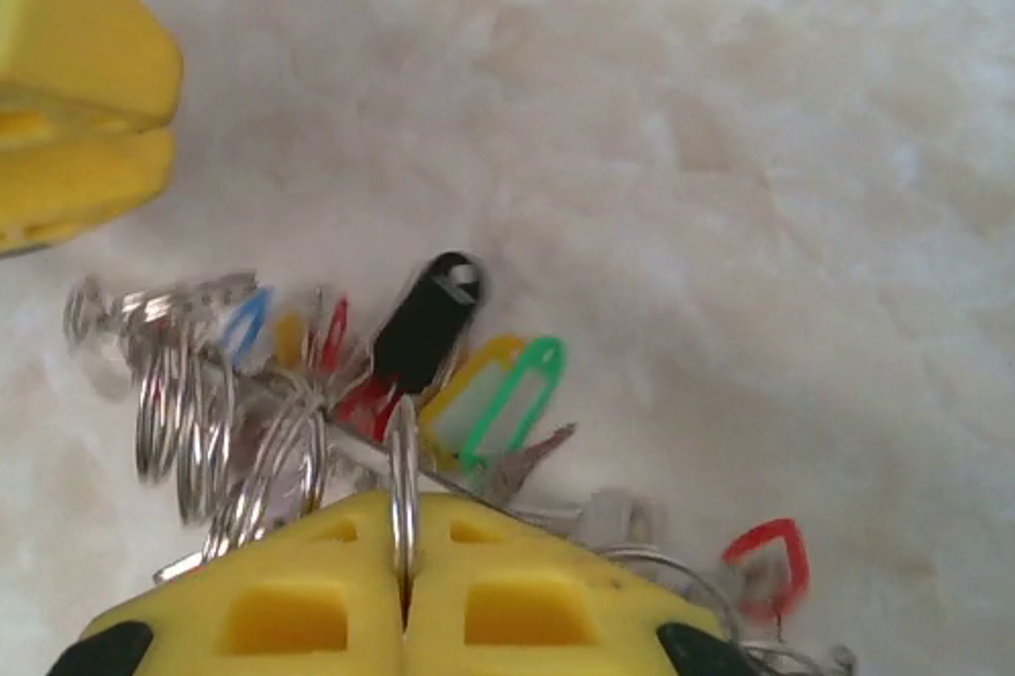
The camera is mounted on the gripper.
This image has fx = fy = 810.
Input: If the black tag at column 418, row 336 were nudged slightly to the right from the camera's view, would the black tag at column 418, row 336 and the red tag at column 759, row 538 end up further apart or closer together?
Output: Closer together
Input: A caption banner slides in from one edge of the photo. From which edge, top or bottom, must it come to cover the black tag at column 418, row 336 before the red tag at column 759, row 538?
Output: Top
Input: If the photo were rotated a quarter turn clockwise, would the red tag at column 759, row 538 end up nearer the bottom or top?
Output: Bottom
